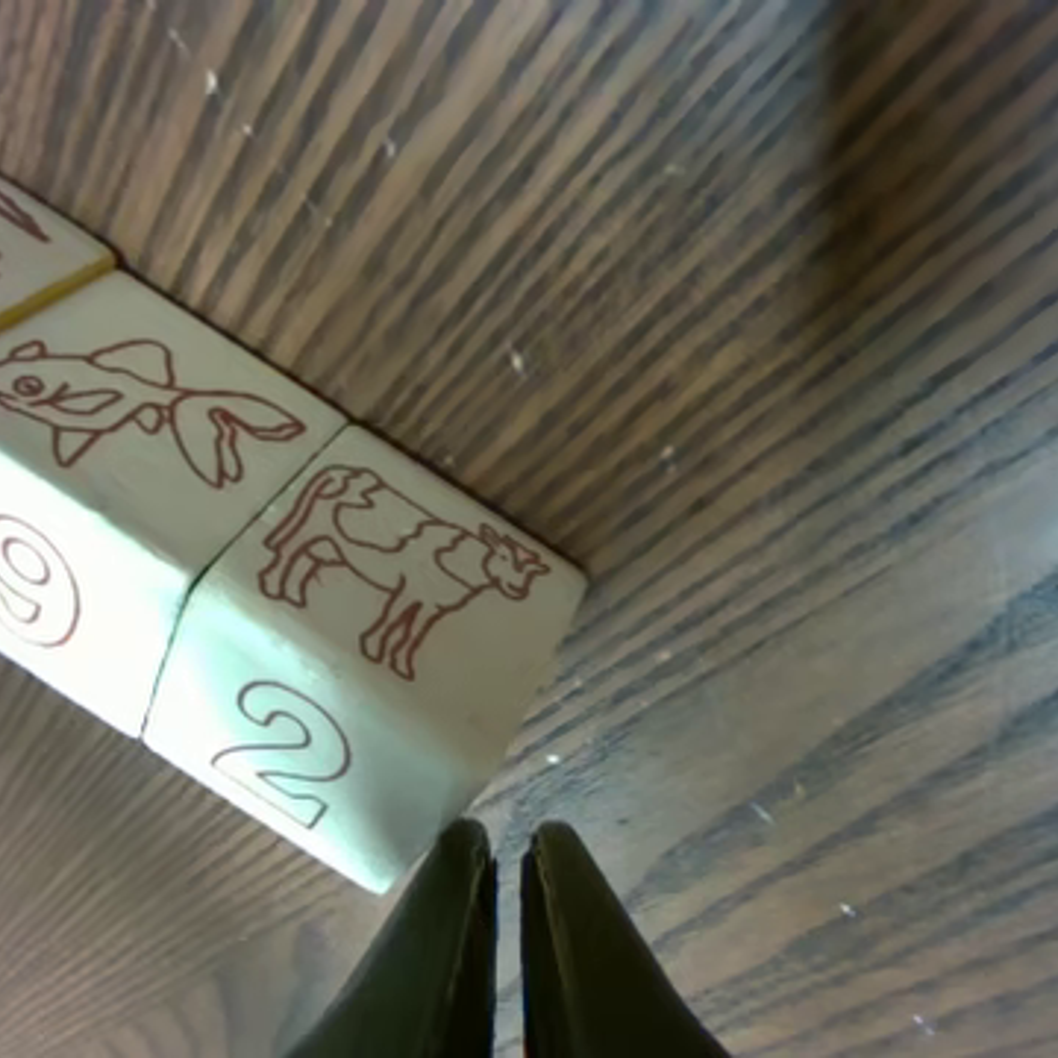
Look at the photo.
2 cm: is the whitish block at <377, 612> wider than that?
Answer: yes
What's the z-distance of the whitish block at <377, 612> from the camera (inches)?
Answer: About 3.5 in from the camera.
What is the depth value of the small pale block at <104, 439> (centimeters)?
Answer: Close to 8.9 cm.
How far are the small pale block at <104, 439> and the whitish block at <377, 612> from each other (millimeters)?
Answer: Approximately 30 mm.
